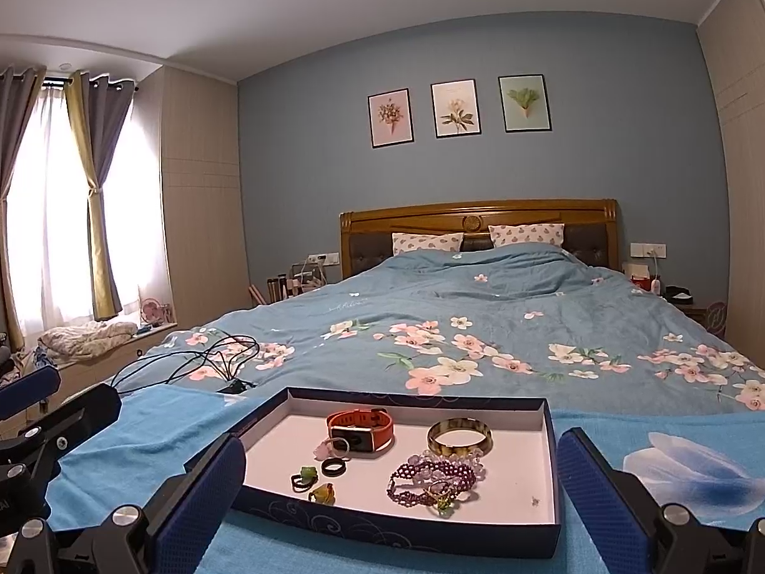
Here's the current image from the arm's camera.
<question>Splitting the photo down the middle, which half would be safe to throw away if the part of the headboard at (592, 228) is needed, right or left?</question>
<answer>Left</answer>
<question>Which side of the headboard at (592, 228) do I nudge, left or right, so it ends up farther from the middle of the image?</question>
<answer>Left</answer>
